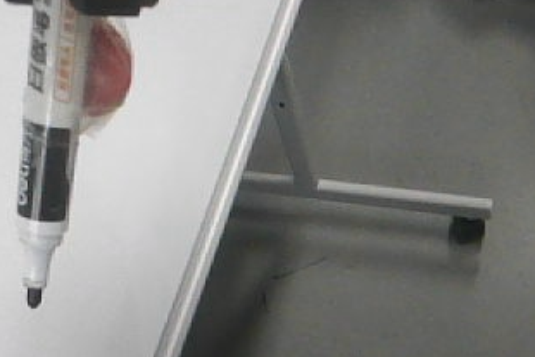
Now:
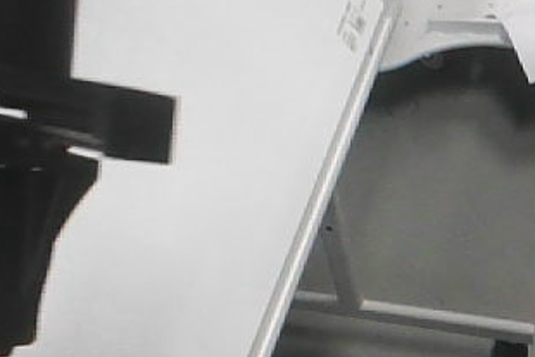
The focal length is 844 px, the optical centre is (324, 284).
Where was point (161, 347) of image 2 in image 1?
[106, 226]
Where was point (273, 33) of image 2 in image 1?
out of view
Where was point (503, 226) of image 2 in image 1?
[460, 100]
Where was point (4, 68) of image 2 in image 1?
moved
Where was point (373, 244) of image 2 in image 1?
[329, 121]
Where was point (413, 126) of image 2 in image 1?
out of view
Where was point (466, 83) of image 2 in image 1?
out of view
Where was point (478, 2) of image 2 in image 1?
out of view
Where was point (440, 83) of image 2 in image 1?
out of view
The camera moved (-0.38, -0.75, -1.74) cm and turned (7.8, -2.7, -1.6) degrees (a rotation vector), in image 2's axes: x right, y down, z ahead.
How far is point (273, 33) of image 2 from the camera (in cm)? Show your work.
Same point in image 1: out of view, so can't triangulate
Estimated depth ≈ 66.6 cm
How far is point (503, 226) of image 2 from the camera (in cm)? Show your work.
Same point in image 1: (460, 100)
Lens distortion: small
Corrected for the turn = (460, 100) rotated by (-7.8, 2.7, 1.6) degrees = (502, 221)
Parallax in y = 221 - 226 = -5 px, too small to triangulate
Estimated depth ≈ 162.7 cm
